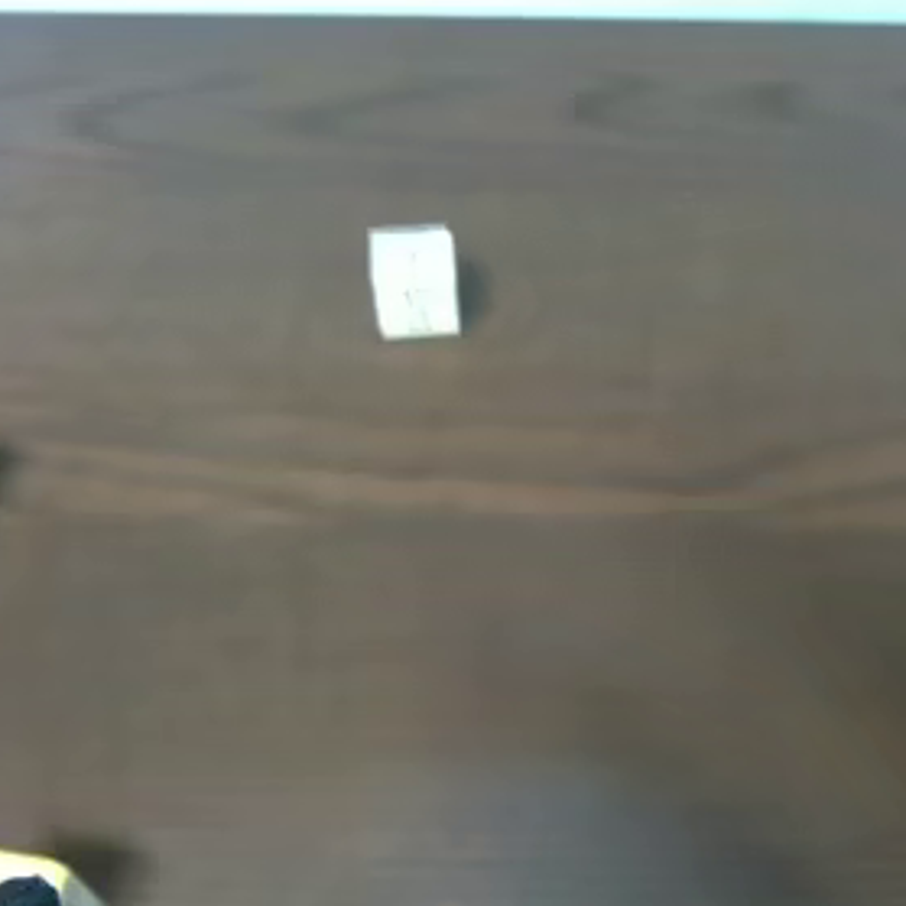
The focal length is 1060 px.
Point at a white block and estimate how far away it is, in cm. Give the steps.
Pixel: (414, 248)
Edge pixels: (411, 225), (418, 335)
Span in pixels = √((418 − 411)² + (335 − 225)²) = 110 px
Physical span ≈ 4.1 cm
Distance from the camera = focal length × physical span / span in pixels = 1060 × 4.1 / 110 = 39.5 cm
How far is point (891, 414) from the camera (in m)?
0.392
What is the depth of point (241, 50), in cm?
53.7
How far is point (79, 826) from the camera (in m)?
0.293
